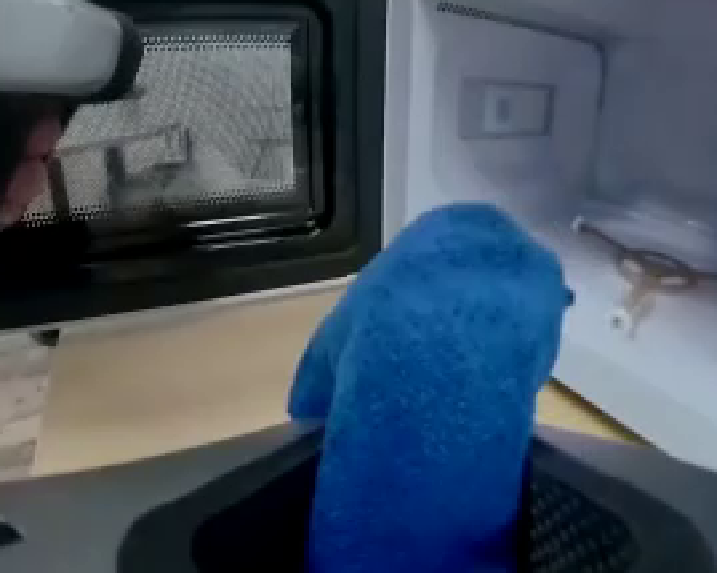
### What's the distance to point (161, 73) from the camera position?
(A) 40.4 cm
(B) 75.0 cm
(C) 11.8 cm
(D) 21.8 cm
(D) 21.8 cm

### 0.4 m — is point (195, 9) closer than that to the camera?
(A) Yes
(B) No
(A) Yes

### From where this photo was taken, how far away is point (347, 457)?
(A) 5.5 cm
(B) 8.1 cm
(B) 8.1 cm

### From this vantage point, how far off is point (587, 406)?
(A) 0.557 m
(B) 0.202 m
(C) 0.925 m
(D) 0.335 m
(B) 0.202 m

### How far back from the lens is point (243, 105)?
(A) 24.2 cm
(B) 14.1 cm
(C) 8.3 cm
(A) 24.2 cm

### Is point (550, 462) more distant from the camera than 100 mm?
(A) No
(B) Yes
(A) No

